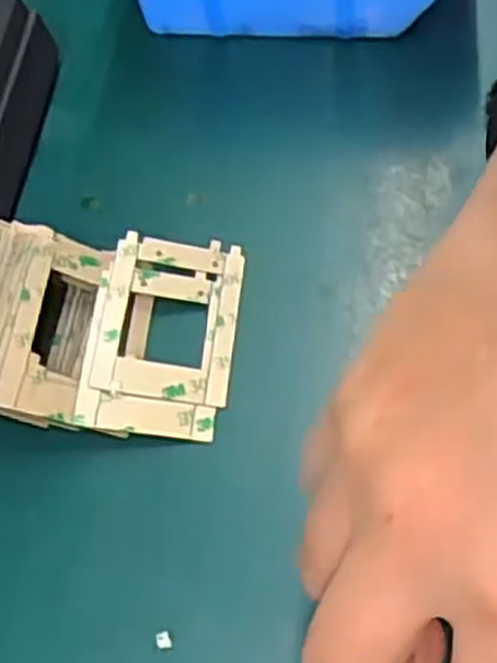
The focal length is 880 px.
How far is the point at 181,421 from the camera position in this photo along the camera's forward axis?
26.2cm

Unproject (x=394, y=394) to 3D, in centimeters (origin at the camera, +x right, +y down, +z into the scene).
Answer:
(3.0, 1.3, 18.0)

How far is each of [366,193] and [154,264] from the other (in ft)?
0.24

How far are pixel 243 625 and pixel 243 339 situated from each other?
0.273 ft

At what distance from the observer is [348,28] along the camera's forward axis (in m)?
0.32

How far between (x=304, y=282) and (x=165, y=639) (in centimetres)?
11.2

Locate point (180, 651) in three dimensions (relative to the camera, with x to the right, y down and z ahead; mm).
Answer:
(-17, 84, 241)

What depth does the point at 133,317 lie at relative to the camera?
27.6cm

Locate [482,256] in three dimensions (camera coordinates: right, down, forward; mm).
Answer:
(48, -15, 175)

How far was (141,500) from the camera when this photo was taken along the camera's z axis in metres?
0.25

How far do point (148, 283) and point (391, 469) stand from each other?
0.13 meters

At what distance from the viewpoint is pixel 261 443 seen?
261 mm

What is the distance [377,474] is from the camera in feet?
0.57

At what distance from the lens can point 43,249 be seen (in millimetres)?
267

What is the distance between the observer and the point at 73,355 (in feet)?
0.90

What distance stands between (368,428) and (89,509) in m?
0.10

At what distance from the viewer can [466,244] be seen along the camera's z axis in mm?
179
